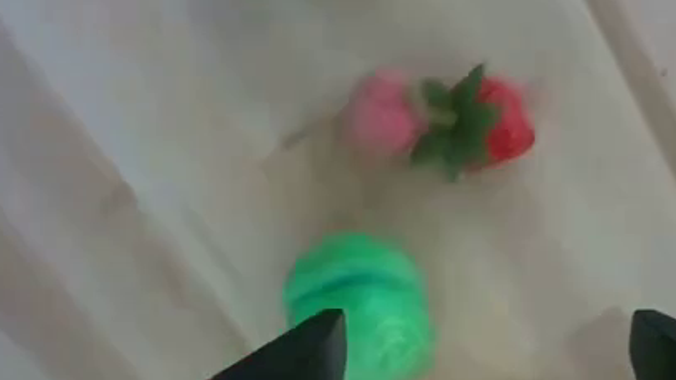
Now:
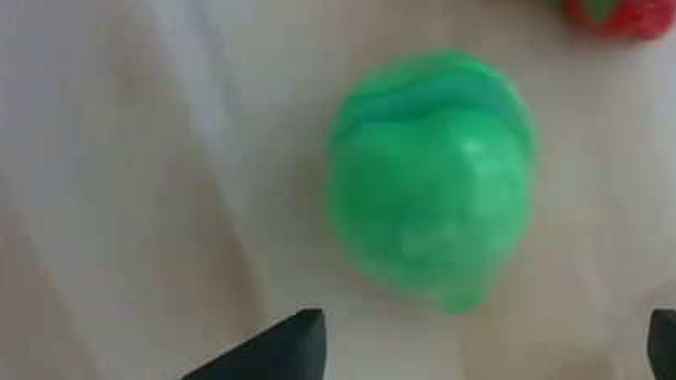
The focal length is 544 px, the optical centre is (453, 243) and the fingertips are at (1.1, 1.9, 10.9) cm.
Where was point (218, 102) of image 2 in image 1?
[221, 275]
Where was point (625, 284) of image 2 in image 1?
[546, 331]
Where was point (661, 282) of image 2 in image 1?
[577, 324]
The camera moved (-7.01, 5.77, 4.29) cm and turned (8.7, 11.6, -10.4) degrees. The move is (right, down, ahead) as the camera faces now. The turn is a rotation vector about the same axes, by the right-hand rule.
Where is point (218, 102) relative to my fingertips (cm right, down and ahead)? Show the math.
Match in image 1: (221, 275)
Lens distortion: small
Without the rotation = (221, 275) rotated by (-8.7, -11.6, 10.4) degrees = (61, 308)
Disparity in y = 308 − 102 = 206 px
Pixels from centre = 308 − 243 = 65 px
Depth = (focal length × move down − pixels from centre × move ahead) / disparity = (544 × 5.77 − 65 × 4.29) / 206 = (3138.88 − 278.85) / 206 = 2860.03 / 206 = 13.9 cm
Right of the camera = (x − centre x) × depth / focal length = (218 − 453) × 13.9 / 544 = -6.0 cm
Down from the camera = (y − centre y) × depth / focal length = (102 − 243) × 13.9 / 544 = -3.6 cm
From the fingertips = (right, down, depth) − fingertips = (-6.0, -3.6, 13.9) − (1.1, 1.9, 10.9) = (-7.1, -5.5, 3.0) cm
Would closing now pinch that exact spot? no
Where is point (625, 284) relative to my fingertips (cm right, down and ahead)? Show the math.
Match in image 1: (546, 331)
Lens distortion: small
Without the rotation = (546, 331) rotated by (-8.7, -11.6, 10.4) degrees = (411, 423)
Disparity in x = 411 − 625 = -214 px
Pixels from centre = 411 − 453 = -42 px
Depth = (focal length × move right − pixels from centre × move ahead) / disparity = (544 × (-7.01) − (-42) × 4.29) / (-214) = (-3813.44 − (-180.18)) / (-214) = -3633.26 / (-214) = 17.0 cm
Right of the camera = (x − centre x) × depth / focal length = (625 − 453) × 17.0 / 544 = 5.4 cm
Down from the camera = (y − centre y) × depth / focal length = (284 − 243) × 17.0 / 544 = 1.3 cm
From the fingertips = (right, down, depth) − fingertips = (5.4, 1.3, 17.0) − (1.1, 1.9, 10.9) = (4.3, -0.6, 6.1) cm
Would closing now pinch that exact spot? no
